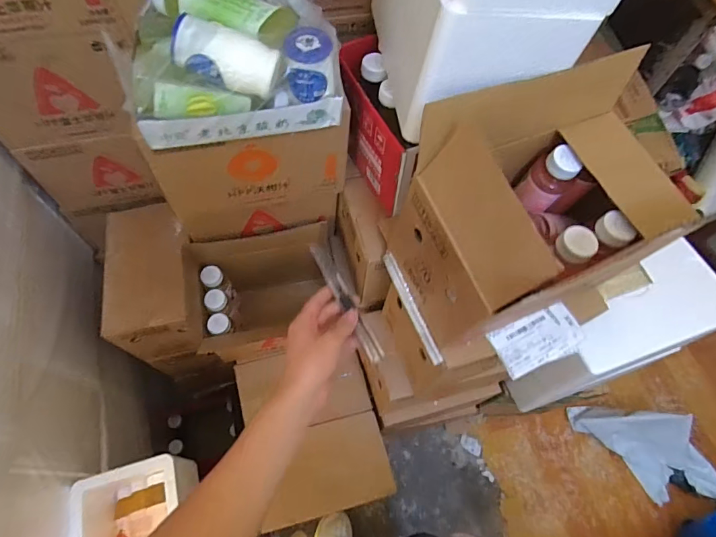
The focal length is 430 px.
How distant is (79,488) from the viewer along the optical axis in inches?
26.75

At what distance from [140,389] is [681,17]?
1628mm

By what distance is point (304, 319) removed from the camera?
49.4 centimetres

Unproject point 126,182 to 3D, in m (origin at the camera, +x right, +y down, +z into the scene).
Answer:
(-0.459, -0.172, 0.836)

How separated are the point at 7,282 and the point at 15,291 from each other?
18 mm

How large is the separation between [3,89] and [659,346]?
4.129 feet

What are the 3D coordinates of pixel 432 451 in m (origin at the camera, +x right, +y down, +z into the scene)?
(0.235, 0.578, 1.352)

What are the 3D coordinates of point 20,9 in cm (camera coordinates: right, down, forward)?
(-43.1, -33.1, 53.3)

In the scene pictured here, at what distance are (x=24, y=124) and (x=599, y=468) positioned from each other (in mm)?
1704

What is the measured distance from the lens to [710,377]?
4.839 ft

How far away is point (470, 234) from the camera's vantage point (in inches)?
16.83

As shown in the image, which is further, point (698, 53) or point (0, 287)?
point (698, 53)

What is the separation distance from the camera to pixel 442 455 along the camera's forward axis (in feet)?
4.431

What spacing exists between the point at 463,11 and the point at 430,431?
1.255 metres

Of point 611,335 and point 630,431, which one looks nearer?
point 611,335

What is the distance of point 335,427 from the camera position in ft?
3.072

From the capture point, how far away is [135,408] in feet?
3.328

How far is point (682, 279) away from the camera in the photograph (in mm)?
853

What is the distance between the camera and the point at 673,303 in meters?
0.867

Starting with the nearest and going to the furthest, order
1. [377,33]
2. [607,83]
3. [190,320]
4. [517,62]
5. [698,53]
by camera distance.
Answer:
[517,62], [607,83], [377,33], [190,320], [698,53]

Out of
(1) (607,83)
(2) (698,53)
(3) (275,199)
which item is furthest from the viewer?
(2) (698,53)

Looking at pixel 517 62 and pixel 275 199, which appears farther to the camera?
pixel 275 199

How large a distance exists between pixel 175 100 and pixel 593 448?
1.524 meters
